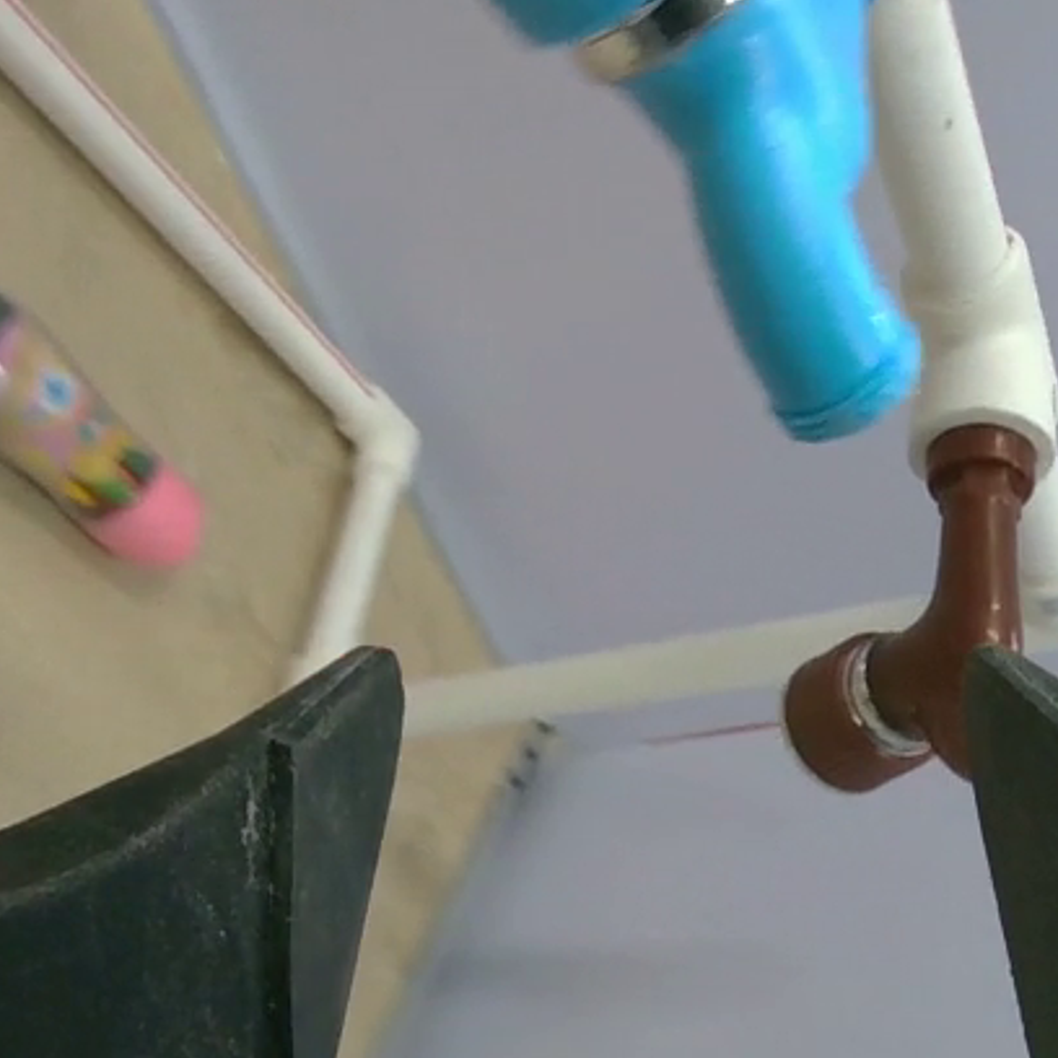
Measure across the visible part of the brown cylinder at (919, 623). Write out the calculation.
True size ≈ 9.9 cm
Edges: (854, 789), (999, 425)
Size in pixels = sqrt((999 - 854)^2 + (789 - 425)^2) = 392 px
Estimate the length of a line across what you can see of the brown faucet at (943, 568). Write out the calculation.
True size ≈ 9.9 cm
Edges: (854, 791), (1000, 428)
Size in pixels = sqrt((1000 - 854)^2 + (791 - 428)^2) = 391 px
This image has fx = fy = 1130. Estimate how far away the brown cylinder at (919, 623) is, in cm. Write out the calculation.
Depth = focal length * true size / size in pixels = 1130 * 9.9 / 392 = 28.5 cm
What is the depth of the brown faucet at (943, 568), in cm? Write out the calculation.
Depth = focal length * true size / size in pixels = 1130 * 9.9 / 391 = 28.6 cm
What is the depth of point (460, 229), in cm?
63.4
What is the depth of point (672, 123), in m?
0.133
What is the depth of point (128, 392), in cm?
50.9
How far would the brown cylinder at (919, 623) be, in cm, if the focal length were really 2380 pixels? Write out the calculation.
Depth = focal length * true size / size in pixels = 2380 * 9.9 / 392 = 60.1 cm
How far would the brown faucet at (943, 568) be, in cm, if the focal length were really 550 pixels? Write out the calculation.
Depth = focal length * true size / size in pixels = 550 * 9.9 / 391 = 13.9 cm
